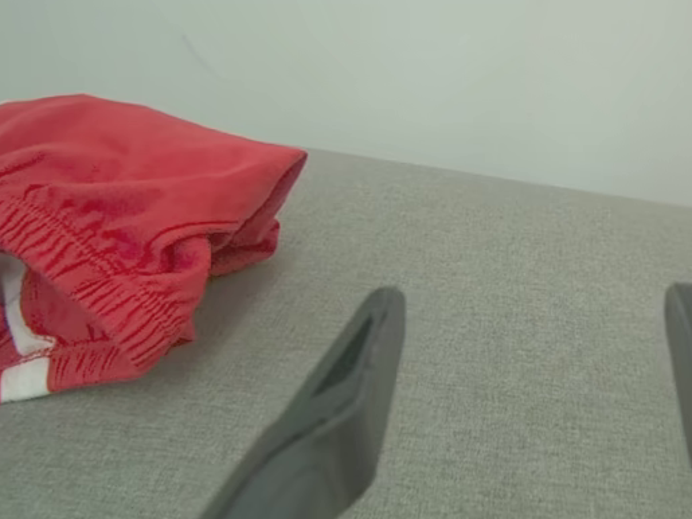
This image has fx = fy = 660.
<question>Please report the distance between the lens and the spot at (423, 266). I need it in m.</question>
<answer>0.339 meters.</answer>
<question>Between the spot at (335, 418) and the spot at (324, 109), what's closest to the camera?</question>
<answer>The spot at (335, 418).</answer>
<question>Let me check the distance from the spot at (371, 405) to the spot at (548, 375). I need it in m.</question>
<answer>0.193 meters.</answer>
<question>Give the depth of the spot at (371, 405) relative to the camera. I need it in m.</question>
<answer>0.089 meters.</answer>
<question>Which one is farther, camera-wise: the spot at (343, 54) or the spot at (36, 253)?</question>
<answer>The spot at (343, 54).</answer>
